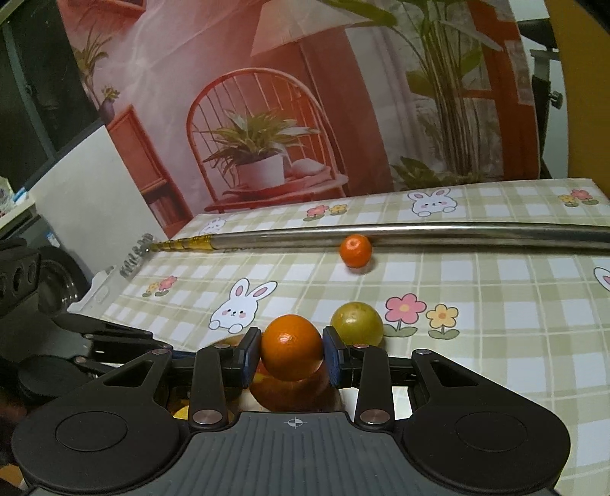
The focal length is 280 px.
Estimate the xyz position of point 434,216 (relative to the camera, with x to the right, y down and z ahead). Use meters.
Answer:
(0.200, -0.072, 0.366)

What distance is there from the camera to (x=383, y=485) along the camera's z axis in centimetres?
3.7

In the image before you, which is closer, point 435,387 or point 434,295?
point 435,387

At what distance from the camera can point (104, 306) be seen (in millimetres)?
1096

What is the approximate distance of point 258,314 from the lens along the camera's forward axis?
34.8 centimetres

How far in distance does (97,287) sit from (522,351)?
1.517 m

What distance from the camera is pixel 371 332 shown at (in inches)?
9.02

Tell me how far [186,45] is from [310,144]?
442 millimetres

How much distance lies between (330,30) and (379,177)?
0.378m

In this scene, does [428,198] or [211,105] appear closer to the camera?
[428,198]

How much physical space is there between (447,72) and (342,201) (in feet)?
1.239

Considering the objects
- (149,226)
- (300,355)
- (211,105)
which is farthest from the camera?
(149,226)

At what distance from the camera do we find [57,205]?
116.5 cm

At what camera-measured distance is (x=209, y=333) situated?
0.355 meters

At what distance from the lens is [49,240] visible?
1.176 meters

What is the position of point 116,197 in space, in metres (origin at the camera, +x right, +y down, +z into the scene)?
(-0.930, -0.369, 1.265)

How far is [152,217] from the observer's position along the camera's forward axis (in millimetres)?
1210

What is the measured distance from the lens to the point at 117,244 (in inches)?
53.98

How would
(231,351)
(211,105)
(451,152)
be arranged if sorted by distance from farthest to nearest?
(211,105)
(451,152)
(231,351)

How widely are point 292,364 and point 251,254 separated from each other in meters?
0.357

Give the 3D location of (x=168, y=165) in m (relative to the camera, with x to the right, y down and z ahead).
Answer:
(-0.408, -0.332, 0.827)

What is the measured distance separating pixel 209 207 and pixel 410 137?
64.5cm

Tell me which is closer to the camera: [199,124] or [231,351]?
[231,351]
